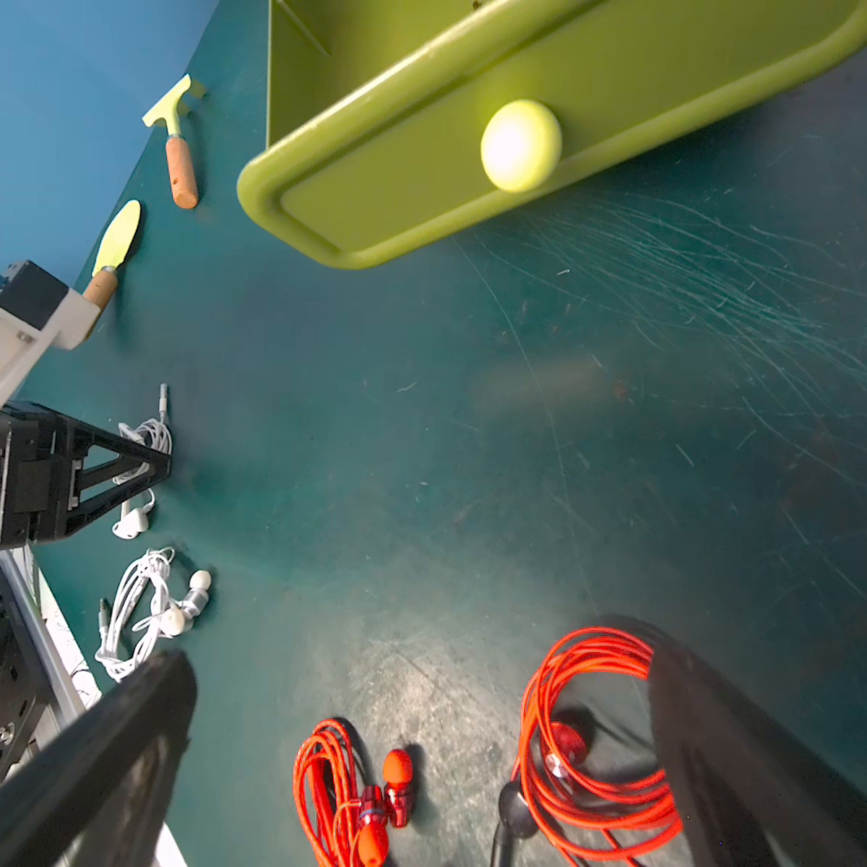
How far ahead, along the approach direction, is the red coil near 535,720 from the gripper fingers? 50 millimeters.
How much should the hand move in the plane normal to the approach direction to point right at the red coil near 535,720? Right by 47 millimeters, down by 86 millimeters.
